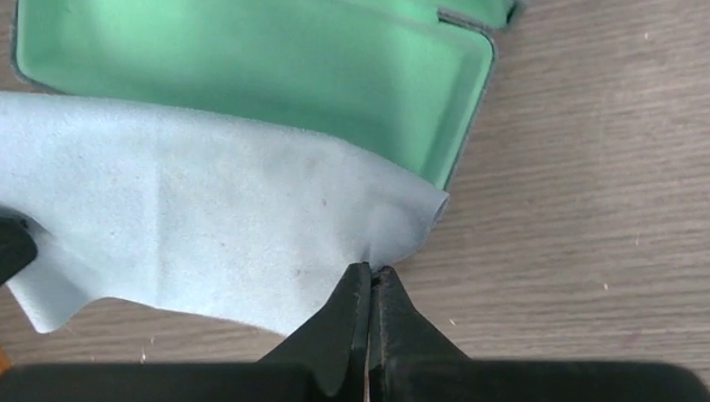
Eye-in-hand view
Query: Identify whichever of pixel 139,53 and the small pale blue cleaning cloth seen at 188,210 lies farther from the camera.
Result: Pixel 139,53
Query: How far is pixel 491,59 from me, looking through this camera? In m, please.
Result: 0.168 m
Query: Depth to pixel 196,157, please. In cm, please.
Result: 14.6 cm
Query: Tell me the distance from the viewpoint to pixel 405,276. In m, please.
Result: 0.195 m
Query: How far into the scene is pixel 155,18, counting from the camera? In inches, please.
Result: 7.5 in
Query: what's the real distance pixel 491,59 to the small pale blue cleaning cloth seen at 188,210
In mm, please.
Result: 106 mm
